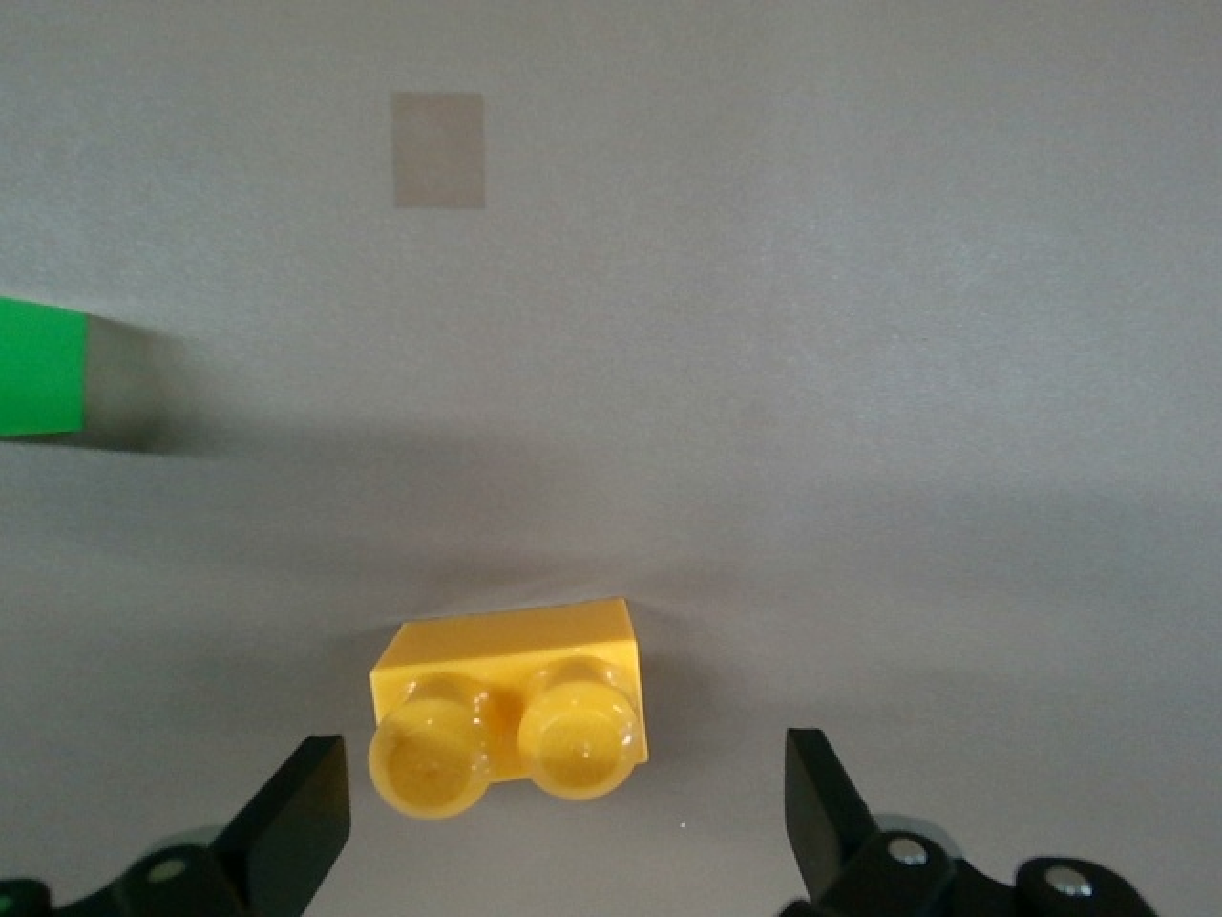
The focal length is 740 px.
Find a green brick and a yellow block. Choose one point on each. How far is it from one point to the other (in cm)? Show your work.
Green brick: at (44, 339), depth: about 17.5 cm
Yellow block: at (506, 696), depth: about 17.3 cm
Gap in the image plane: about 13.9 cm
Depth gap = 17.5 - 17.3 = 0.2 cm
Straight-line distance = sqrt(gap in the image plane^2 + depth gap^2) = sqrt(13.9^2 + 0.2^2) = 13.9 cm
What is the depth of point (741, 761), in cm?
21.7
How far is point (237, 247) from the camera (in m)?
0.19
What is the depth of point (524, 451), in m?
0.20
